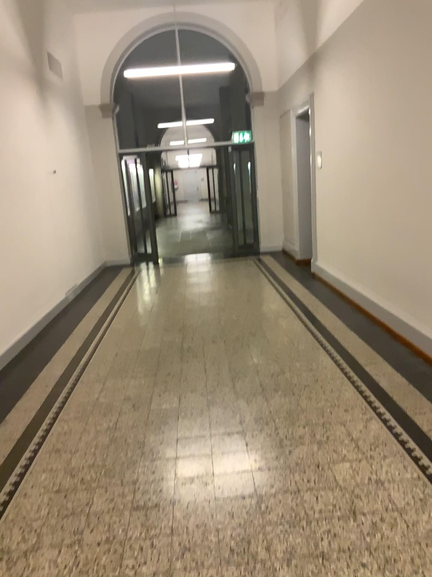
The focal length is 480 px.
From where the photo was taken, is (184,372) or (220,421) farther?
(184,372)

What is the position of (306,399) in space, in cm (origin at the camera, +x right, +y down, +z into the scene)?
(60, 77, 318)

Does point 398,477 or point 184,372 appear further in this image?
point 184,372

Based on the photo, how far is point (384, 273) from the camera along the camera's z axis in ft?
14.6

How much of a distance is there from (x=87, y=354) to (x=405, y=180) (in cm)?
312

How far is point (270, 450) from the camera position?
262cm

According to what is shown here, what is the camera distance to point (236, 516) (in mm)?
2139

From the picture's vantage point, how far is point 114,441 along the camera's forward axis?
283cm

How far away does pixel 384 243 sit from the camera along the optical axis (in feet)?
14.5

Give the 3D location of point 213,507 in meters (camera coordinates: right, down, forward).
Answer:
(-0.01, 1.03, 2.21)

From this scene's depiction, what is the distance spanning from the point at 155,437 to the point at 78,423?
1.85ft

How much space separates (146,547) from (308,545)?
0.66m

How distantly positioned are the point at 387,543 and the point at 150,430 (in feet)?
4.86

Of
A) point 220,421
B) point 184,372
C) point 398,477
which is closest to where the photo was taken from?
point 398,477

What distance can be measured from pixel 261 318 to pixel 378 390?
1.91 meters

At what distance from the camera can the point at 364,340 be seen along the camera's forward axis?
13.5 feet

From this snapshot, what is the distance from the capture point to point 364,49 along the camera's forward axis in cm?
452

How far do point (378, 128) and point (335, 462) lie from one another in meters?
3.05

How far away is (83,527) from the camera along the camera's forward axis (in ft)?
7.02

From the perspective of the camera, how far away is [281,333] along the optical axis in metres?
4.49

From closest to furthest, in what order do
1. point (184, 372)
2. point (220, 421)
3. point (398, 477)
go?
1. point (398, 477)
2. point (220, 421)
3. point (184, 372)

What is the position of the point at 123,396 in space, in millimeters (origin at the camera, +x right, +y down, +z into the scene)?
(-650, 814, 3426)

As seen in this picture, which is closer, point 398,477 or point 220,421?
point 398,477
